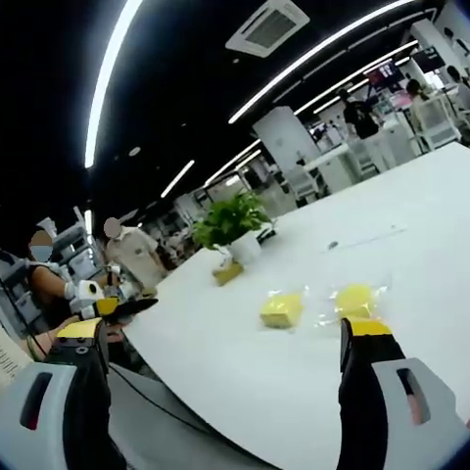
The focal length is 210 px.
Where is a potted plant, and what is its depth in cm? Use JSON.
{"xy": [228, 224], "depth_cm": 87.7}
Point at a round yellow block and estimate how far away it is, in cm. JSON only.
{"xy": [354, 299], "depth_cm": 30.7}
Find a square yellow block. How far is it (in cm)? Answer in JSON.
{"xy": [281, 312], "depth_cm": 42.0}
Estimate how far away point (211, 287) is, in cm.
97.3
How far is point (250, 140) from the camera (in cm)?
577.0
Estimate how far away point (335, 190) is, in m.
2.914
